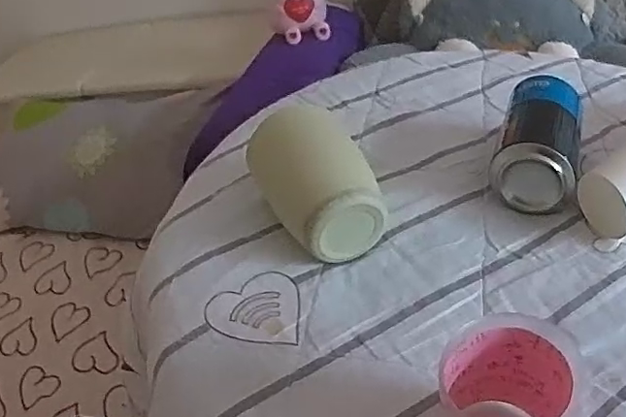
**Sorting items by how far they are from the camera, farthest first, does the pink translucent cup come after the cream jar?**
Yes.

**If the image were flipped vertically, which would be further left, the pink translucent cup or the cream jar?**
The cream jar.

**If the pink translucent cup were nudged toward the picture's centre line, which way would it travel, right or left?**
Left.

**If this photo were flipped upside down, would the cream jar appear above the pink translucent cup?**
No.

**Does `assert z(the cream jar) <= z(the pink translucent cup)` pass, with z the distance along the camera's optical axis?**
No.

